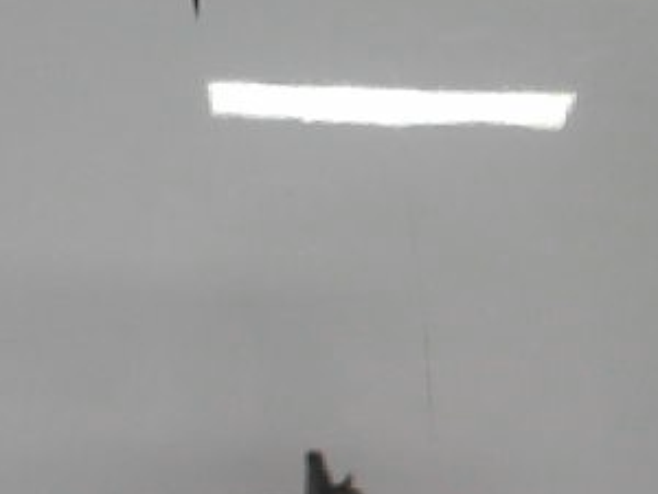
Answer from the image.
Estimate the distance that separates the point at (64, 361) and the point at (523, 341). Answer in inches. Roughly is fine. Return JSON.
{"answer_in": 7}
Depth to the point at (411, 288), please. Answer in inches. Roughly is fine. Return JSON.
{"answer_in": 16}
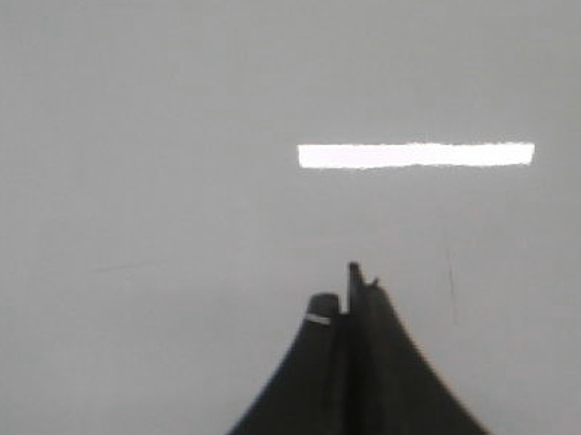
Estimate the distance that separates the point at (116, 277) and the point at (266, 392). Answer in inches. Roughly is fine. Return JSON.
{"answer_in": 12}
Depth to the point at (551, 293), please. Answer in inches. Roughly is fine. Return JSON.
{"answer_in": 14}
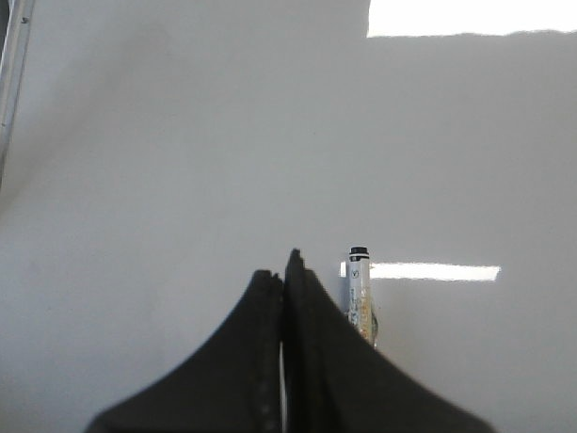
Estimate the distance that separates the point at (524, 67) and the point at (32, 27). Answer in inches. Roughly is fine. Return JSON.
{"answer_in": 18}
Depth to the point at (526, 329), please. Answer in inches. Roughly is fine. Return JSON.
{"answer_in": 14}
